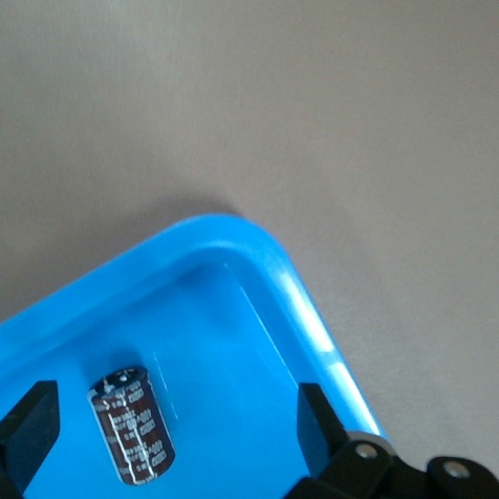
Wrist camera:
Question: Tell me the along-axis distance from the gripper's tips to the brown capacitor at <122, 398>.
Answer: 0.6in

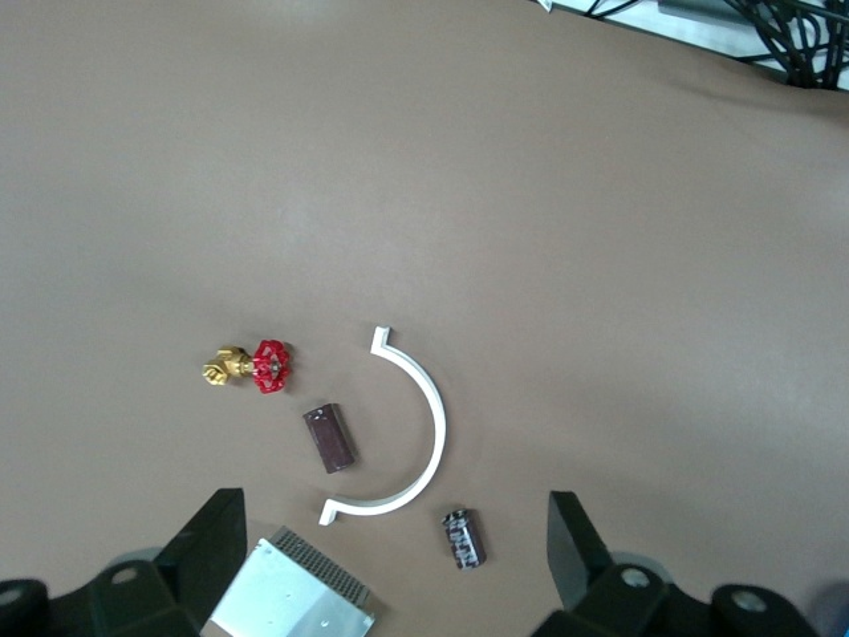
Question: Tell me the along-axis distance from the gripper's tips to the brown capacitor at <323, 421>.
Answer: 12.5in

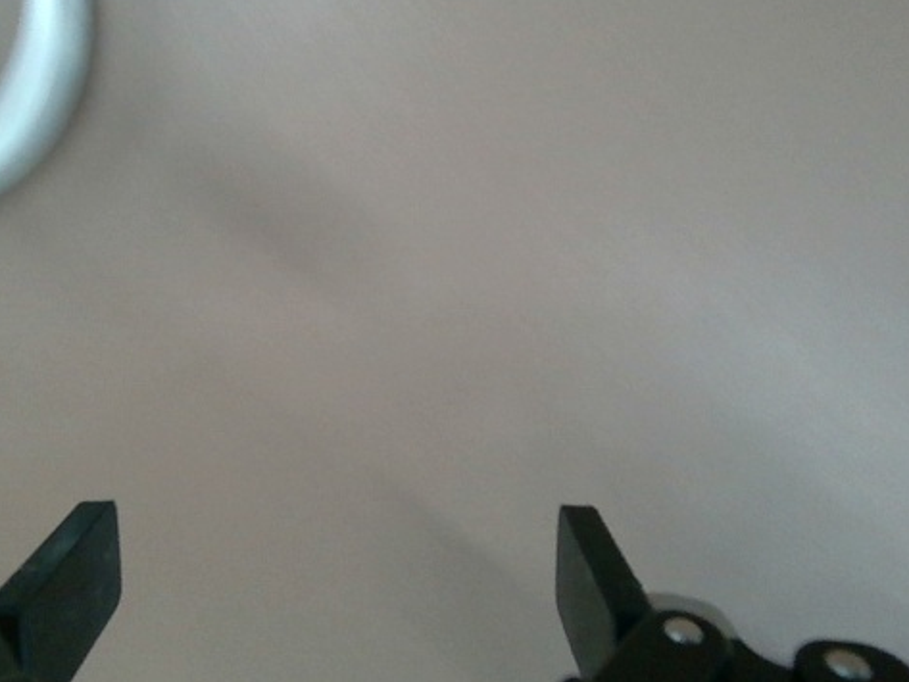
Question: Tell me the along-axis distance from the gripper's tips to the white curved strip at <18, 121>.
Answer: 4.7in

